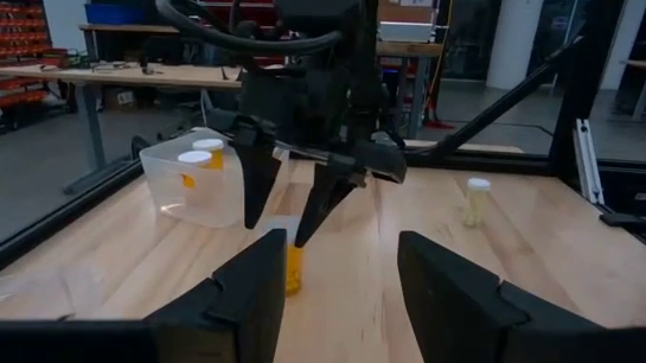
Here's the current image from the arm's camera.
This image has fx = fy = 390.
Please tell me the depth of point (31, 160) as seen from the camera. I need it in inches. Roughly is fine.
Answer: Roughly 130 in from the viewpoint.
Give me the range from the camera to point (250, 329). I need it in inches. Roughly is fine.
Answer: 3 in.
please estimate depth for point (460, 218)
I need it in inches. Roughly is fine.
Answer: Somewhere near 21 in.
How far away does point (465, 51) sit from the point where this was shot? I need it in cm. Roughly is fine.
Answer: Maybe 529 cm.
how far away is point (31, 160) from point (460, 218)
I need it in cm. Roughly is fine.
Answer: approx 394 cm
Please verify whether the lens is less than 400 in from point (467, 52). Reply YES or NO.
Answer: YES
